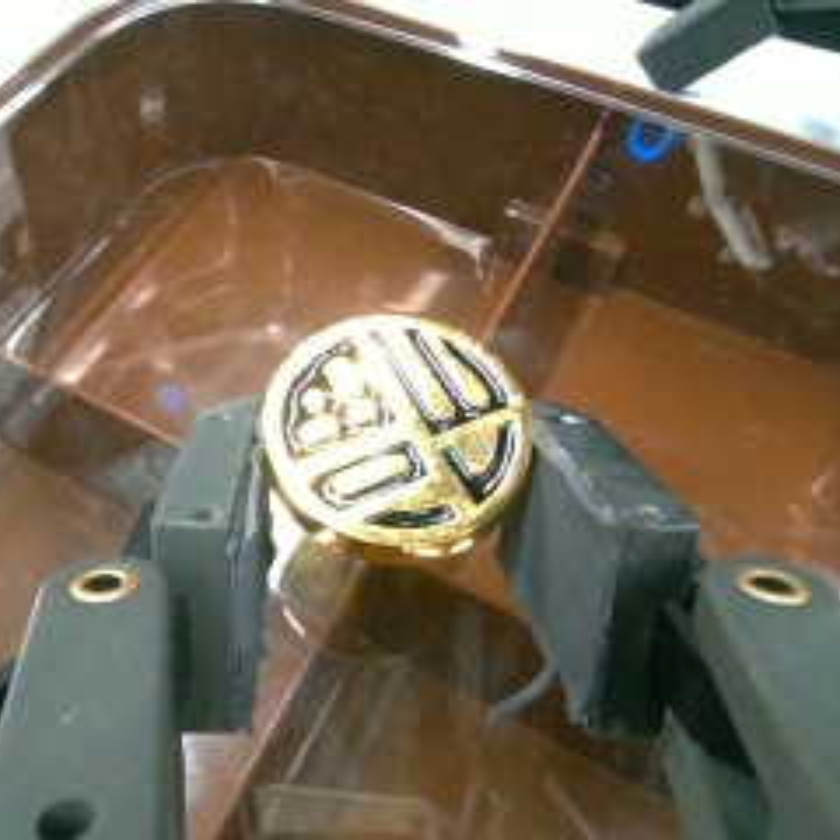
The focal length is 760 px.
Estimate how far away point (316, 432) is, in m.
0.096
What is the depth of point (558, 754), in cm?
16.1
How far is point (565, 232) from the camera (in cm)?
20.8
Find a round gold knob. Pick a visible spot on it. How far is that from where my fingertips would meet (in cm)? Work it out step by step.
Where the fingertips would meet: at (387, 470), depth ≈ 11.4 cm
Round gold knob: at (397, 411), depth ≈ 9.6 cm
Forward = object depth - fingertip depth = 9.6 - 11.4 = -1.8 cm
Right of the fingertips ≈ 0.0 cm
Down from the fingertips ≈ -0.9 cm
Distance = √(forward² + right² + down²) = √((-1.8)² + 0.0² + (-0.9)²) = 2.0 cm
